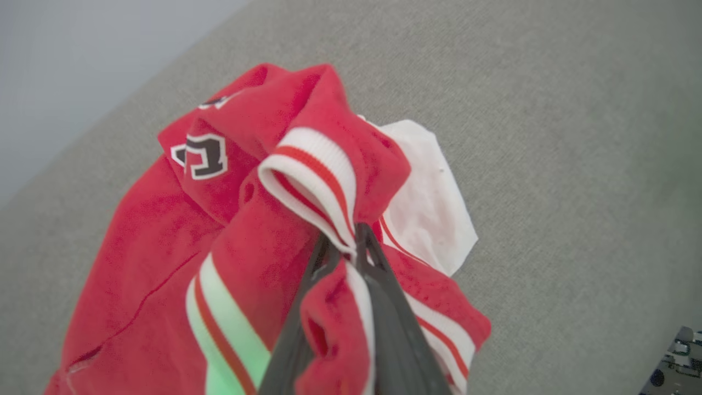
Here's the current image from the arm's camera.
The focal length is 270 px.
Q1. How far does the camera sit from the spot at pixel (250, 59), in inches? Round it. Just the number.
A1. 10

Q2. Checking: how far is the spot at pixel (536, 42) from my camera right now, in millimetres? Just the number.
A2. 238

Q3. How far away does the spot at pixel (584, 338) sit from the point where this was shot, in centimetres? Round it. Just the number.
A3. 19

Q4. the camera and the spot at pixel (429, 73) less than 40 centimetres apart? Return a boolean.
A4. true

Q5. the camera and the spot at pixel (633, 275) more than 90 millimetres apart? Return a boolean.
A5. true

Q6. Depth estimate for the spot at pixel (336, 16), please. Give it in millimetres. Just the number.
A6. 253

